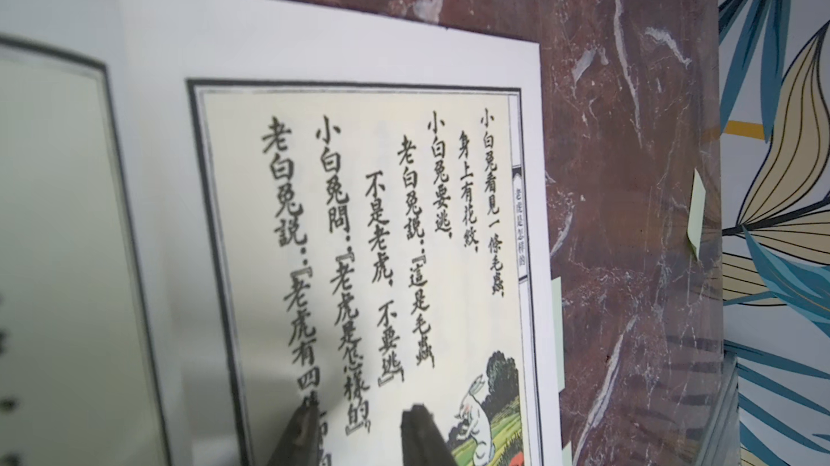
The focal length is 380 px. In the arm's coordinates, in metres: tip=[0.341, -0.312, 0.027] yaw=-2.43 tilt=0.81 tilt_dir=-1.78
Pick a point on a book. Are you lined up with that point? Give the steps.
Book: at (180, 210)
Going straight down, the gripper lands at: (336, 403)
Offset right in the image ≈ -0.038 m
Offset up in the image ≈ 0.050 m
Image right, in the arm's axes = (cos(yaw), sin(yaw)) = (cos(-2.43), sin(-2.43)) = (-0.757, -0.653)
Image up, in the arm's axes = (-sin(yaw), cos(yaw)) = (0.653, -0.757)
Move = offset right * image right + offset up * image up = -0.038 * (-0.757, -0.653) + 0.050 * (0.653, -0.757) = (0.061, -0.013) m
Target = tip + move = (0.341, -0.312) + (0.061, -0.013) = (0.402, -0.325) m
Distance to move = sqrt(0.061^2 + (-0.013)^2) = 0.062 m
Lined up (within 0.02 m)? 0.062 >= 0.02, so no
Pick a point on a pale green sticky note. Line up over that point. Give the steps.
Pale green sticky note: at (559, 309)
Going straight down, the gripper lands at: (336, 403)
Offset right in the image ≈ 0.138 m
Offset up in the image ≈ 0.000 m
Image right, in the arm's axes = (cos(yaw), sin(yaw)) = (cos(-2.43), sin(-2.43)) = (-0.757, -0.653)
Image up, in the arm's axes = (-sin(yaw), cos(yaw)) = (0.653, -0.757)
Move = offset right * image right + offset up * image up = 0.138 * (-0.757, -0.653) + 0.000 * (0.653, -0.757) = (-0.104, -0.090) m
Target = tip + move = (0.341, -0.312) + (-0.104, -0.090) = (0.237, -0.402) m
Distance to move = sqrt((-0.104)^2 + (-0.090)^2) = 0.138 m
Lined up before the move (within 0.02 m)? 0.138 >= 0.02, so no
